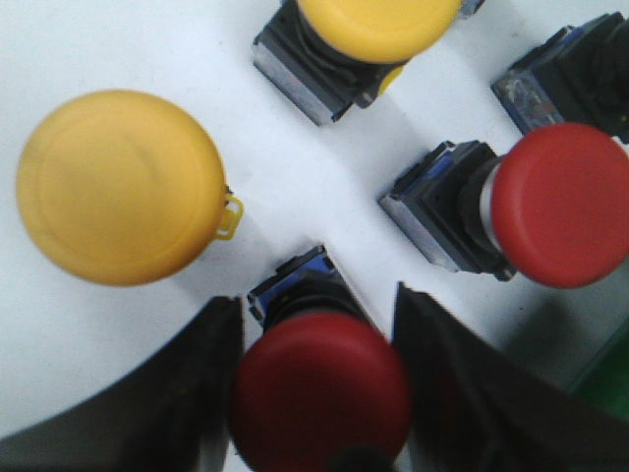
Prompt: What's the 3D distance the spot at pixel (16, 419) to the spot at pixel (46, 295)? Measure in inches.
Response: 1.6 inches.

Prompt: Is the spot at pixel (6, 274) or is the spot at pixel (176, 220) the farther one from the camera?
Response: The spot at pixel (6, 274).

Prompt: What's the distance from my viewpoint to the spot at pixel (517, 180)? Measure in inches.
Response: 4.3 inches.

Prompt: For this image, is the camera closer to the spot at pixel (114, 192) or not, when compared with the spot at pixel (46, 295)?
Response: Yep.

